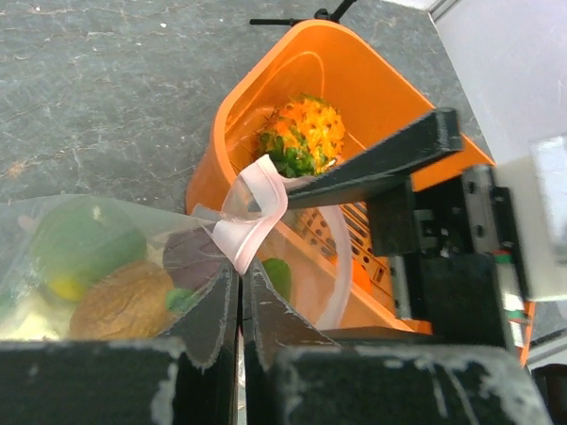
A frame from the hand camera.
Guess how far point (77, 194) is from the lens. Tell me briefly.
Roughly 408 mm from the viewpoint.
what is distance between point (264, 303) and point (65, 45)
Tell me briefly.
~503 mm
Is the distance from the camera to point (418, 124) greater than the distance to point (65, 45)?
no
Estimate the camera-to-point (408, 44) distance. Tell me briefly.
Somewhere near 846 mm.
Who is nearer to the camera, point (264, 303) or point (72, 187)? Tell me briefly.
The closer one is point (264, 303).
